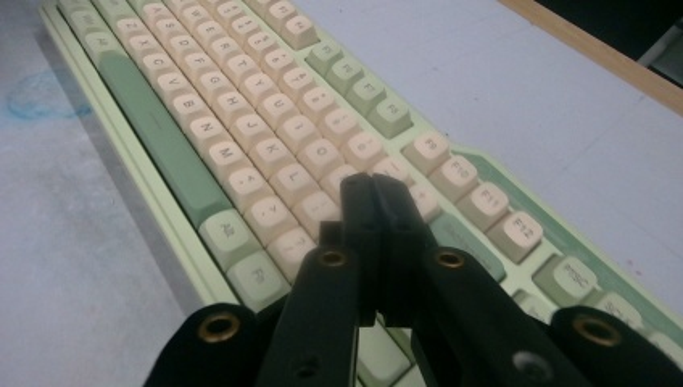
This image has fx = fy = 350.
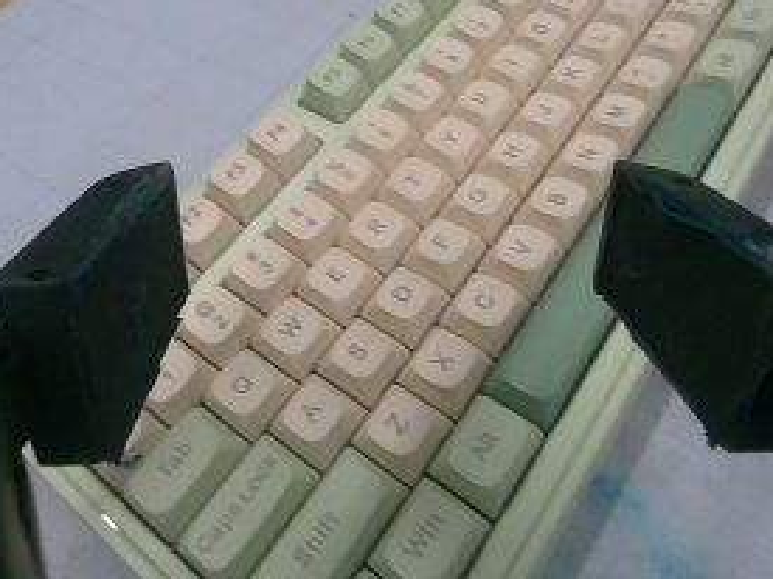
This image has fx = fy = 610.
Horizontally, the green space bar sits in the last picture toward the right.
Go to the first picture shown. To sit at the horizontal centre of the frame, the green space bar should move right.
